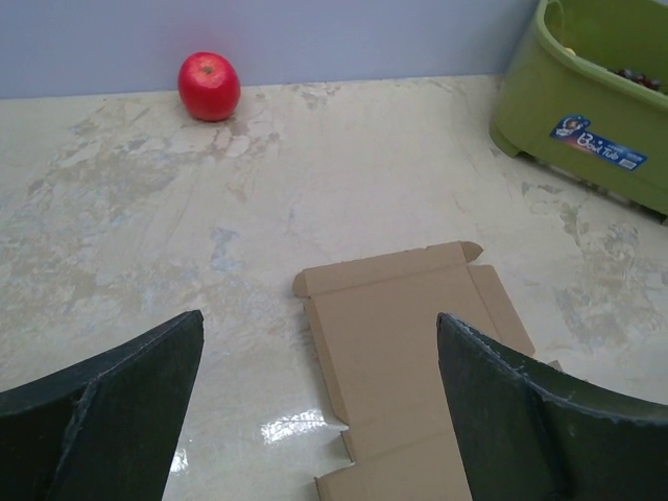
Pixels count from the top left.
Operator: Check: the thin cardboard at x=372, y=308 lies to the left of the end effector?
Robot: no
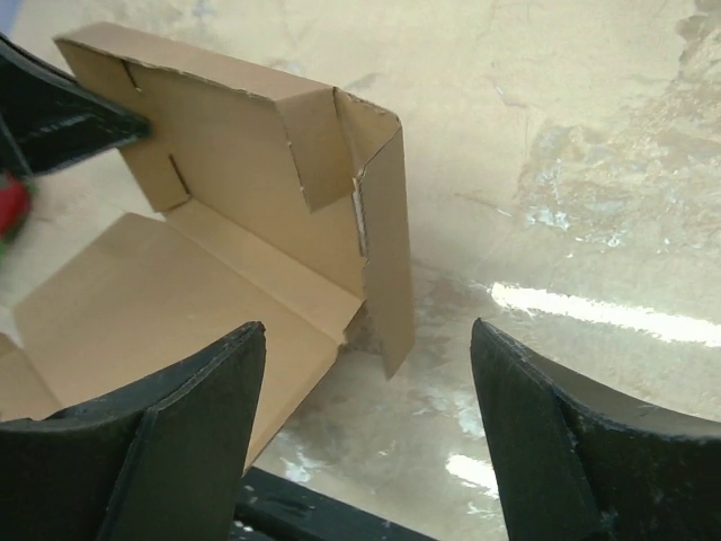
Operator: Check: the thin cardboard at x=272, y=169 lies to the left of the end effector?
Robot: yes
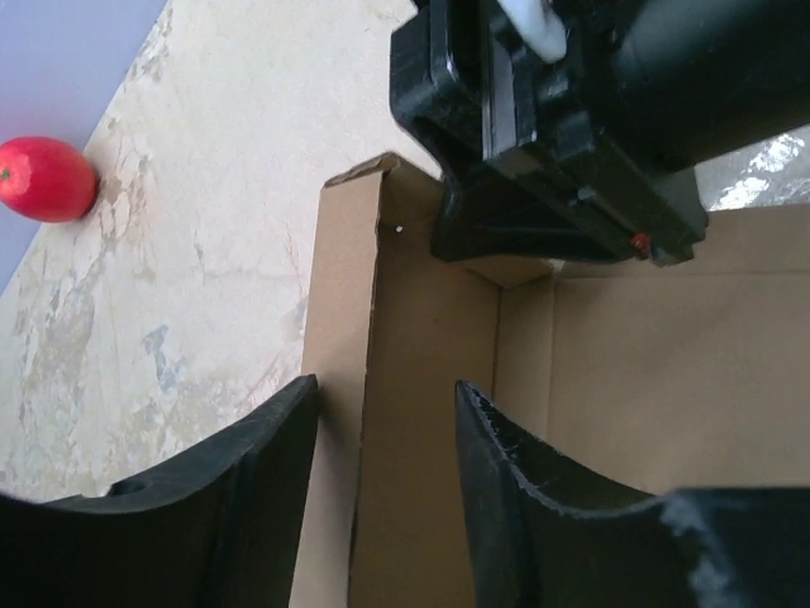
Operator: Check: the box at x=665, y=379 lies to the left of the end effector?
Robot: no
